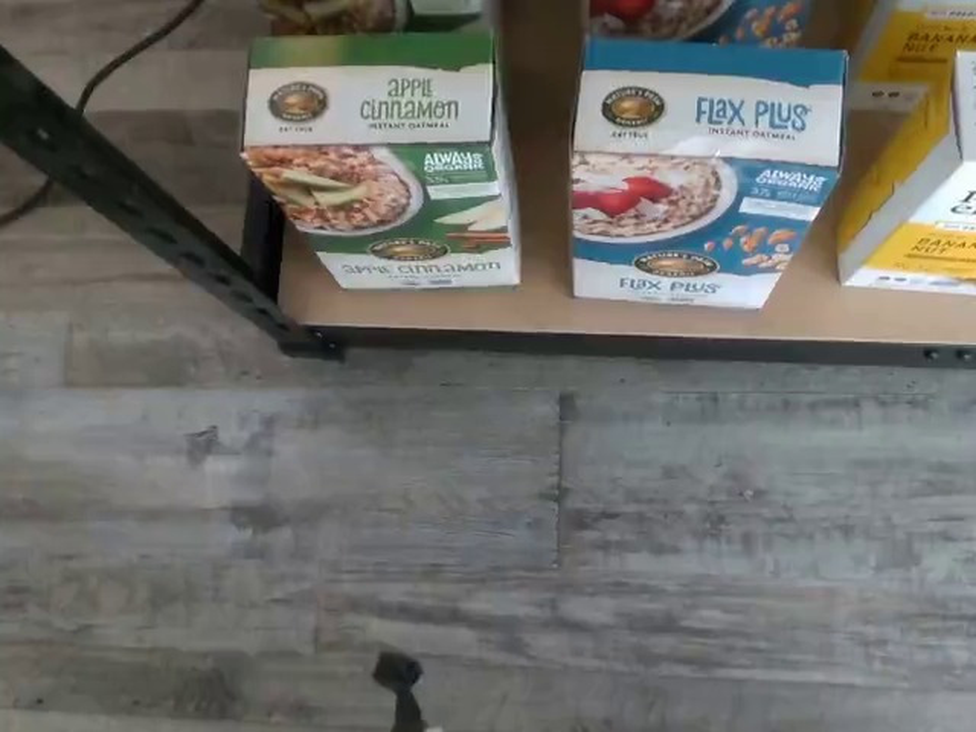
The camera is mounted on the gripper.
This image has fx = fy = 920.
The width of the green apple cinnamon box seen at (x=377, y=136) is 5 inches.
